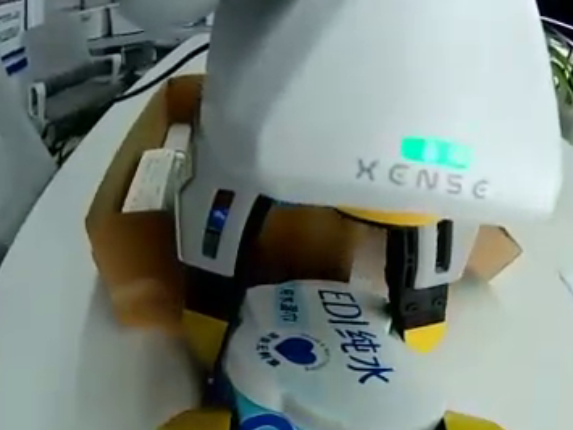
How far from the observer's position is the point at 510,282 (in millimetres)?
265

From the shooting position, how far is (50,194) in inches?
12.82

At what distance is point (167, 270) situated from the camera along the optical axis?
7.16 inches

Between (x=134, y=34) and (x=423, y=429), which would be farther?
(x=134, y=34)

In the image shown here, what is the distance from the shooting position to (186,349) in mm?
198

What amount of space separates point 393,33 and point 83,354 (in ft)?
0.78

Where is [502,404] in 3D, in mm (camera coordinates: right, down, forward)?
(141, 126, 167)

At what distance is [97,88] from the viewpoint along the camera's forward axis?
1.83 metres

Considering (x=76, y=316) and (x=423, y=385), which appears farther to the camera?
(x=76, y=316)

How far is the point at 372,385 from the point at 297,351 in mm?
27

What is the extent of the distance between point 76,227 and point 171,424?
0.27 metres

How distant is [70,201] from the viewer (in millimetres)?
317

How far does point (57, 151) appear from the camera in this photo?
185.6 centimetres

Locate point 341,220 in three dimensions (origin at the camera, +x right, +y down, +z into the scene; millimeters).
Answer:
(29, 3, 182)

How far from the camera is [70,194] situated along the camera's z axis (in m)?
0.33

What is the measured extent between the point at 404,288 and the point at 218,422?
3.42 inches
